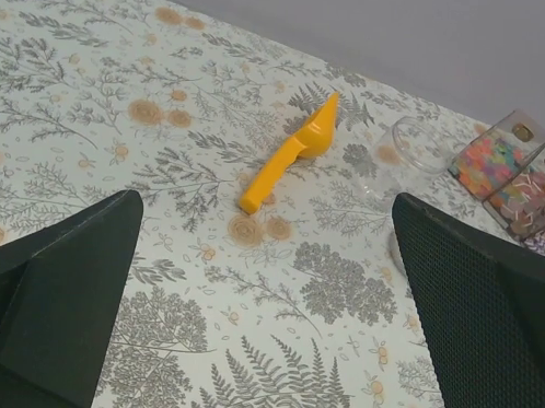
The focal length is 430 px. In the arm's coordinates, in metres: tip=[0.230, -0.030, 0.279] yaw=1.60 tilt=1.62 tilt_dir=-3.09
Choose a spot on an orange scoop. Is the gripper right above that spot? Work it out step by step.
Orange scoop: at (312, 140)
Where the gripper would land: (120, 386)
Error right in the image ≈ 0.157 m
Error up in the image ≈ 0.280 m
Image right, in the arm's axes = (cos(yaw), sin(yaw)) = (cos(1.60), sin(1.60)) = (-0.029, 1.000)
Image up, in the arm's axes = (-sin(yaw), cos(yaw)) = (-1.000, -0.029)
Move = error right * image right + error up * image up = 0.157 * (-0.029, 1.000) + 0.280 * (-1.000, -0.029) = (-0.285, 0.149) m
New position = tip + move = (0.230, -0.030) + (-0.285, 0.149) = (-0.055, 0.119) m
Distance to move = sqrt((-0.285)^2 + 0.149^2) = 0.322 m
Lined up (within 0.02 m)? 0.322 >= 0.02, so no
